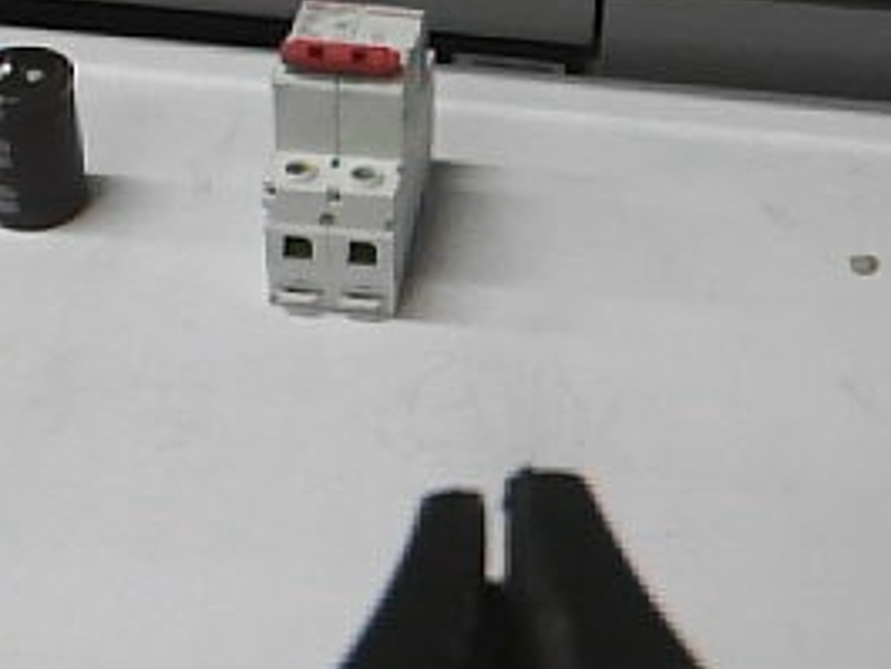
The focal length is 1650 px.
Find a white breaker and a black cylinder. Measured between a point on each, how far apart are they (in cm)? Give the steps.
White breaker: at (351, 82), depth ≈ 43.5 cm
Black cylinder: at (21, 115), depth ≈ 45.6 cm
Gap across the image ≈ 9.3 cm
Depth gap = 45.6 - 43.5 = 2.1 cm
Total distance = √(gap across the image² + depth gap²) = √(9.3² + 2.1²) = 9.5 cm
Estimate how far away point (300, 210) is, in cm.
43.8
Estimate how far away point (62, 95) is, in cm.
46.2
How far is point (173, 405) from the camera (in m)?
0.42
